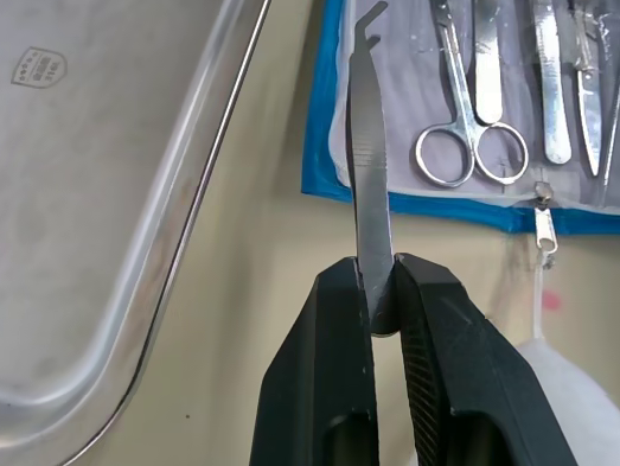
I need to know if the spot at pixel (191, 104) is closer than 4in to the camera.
no

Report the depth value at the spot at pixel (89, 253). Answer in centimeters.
18.4

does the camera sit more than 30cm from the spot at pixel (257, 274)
no

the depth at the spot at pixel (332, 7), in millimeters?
198

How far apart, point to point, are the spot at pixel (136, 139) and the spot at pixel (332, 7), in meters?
0.100

